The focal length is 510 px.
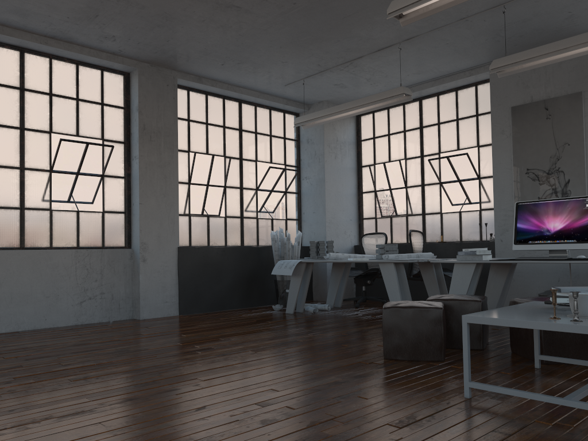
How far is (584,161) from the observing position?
19.4ft

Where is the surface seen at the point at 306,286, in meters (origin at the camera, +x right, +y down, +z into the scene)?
(0.17, 0.67, 6.66)

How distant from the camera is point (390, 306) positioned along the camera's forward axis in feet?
12.3

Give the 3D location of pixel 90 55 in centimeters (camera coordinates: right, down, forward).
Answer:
(-241, -212, 603)

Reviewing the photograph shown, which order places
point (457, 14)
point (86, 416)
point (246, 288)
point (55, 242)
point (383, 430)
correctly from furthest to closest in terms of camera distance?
point (246, 288) > point (55, 242) > point (457, 14) > point (86, 416) > point (383, 430)

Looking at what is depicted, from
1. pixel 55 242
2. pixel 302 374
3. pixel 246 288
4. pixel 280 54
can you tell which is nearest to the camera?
pixel 302 374

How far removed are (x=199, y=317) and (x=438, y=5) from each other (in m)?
4.49

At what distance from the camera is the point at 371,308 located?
715 cm

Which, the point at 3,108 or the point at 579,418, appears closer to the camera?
the point at 579,418

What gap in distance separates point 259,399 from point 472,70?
19.2ft

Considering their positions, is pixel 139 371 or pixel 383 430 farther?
pixel 139 371

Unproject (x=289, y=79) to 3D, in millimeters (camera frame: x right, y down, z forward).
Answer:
(-61, -2208, 7245)

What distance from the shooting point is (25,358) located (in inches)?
160

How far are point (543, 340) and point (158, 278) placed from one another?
4.60m

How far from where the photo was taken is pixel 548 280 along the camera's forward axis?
6222 millimetres

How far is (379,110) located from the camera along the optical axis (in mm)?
8479

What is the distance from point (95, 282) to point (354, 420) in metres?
4.59

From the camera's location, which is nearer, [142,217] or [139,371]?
[139,371]

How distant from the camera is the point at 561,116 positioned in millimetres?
6112

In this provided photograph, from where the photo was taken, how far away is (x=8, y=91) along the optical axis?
565cm

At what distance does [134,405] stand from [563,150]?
562 centimetres

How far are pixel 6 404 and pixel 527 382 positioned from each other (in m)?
3.00

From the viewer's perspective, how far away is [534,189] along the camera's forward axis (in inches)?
249
